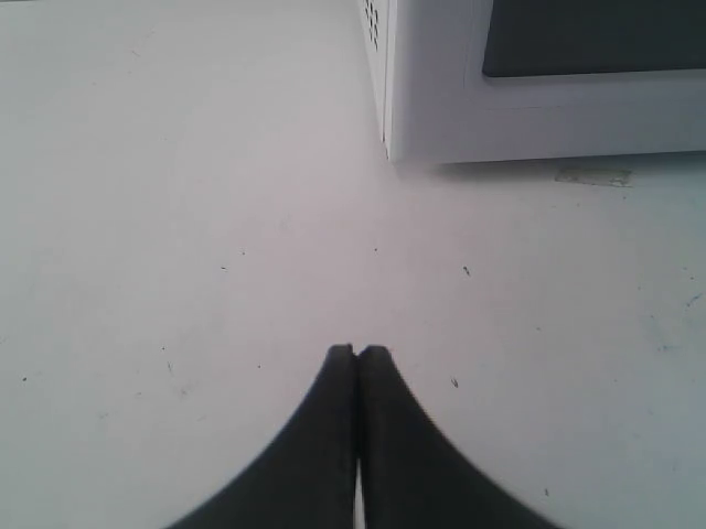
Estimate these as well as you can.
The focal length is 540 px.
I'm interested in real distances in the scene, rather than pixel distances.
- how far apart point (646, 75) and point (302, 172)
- They're about 0.214 m apart.
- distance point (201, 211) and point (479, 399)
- About 0.202 m apart.
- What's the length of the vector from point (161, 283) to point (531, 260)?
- Roughly 0.206 m in a straight line.
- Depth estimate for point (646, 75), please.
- Its depth is about 0.307 m.
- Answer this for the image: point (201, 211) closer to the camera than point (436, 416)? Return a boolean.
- false
